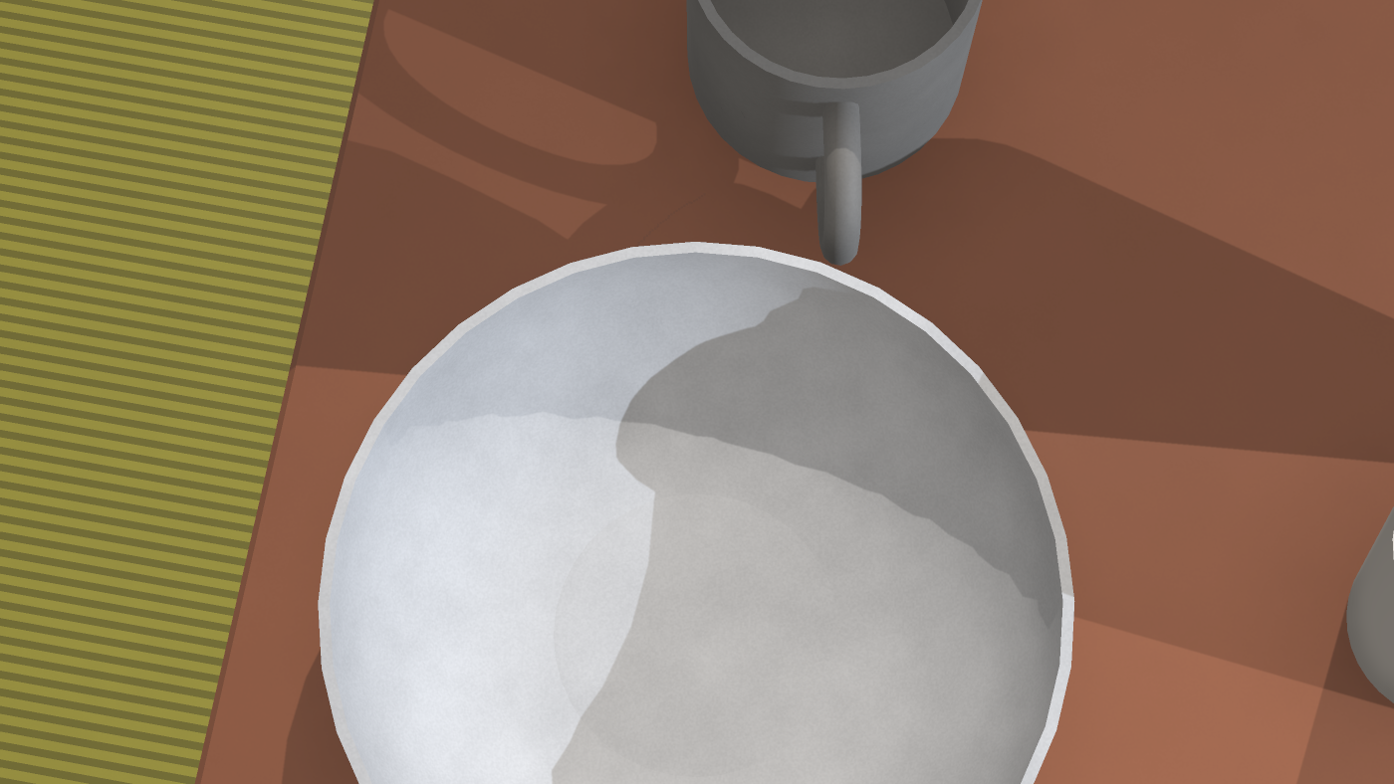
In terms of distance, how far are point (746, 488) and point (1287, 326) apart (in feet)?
0.533

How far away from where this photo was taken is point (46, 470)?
1.586m

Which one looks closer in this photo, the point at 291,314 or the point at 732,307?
the point at 732,307

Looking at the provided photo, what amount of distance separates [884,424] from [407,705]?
151mm

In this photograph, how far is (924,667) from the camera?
0.731 m

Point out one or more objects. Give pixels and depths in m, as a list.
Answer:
- mug [828, 109]: 0.714 m

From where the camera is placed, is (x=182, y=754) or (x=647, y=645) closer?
(x=647, y=645)

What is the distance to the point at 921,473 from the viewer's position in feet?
2.416

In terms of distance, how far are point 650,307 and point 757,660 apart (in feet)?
0.333

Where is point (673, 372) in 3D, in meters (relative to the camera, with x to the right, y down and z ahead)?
(-0.007, -0.005, 0.746)

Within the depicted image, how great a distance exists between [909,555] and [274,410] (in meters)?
0.911

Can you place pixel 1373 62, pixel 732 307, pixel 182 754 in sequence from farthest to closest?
1. pixel 182 754
2. pixel 1373 62
3. pixel 732 307

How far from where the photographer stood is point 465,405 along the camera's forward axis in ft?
2.393

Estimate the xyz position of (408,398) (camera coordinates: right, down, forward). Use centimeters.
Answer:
(-7.6, 0.2, 70.9)

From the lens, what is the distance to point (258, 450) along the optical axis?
1.589 meters

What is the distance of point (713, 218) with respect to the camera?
0.775 m

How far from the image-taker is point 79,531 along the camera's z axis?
1.577 m

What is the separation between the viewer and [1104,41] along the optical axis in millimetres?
788
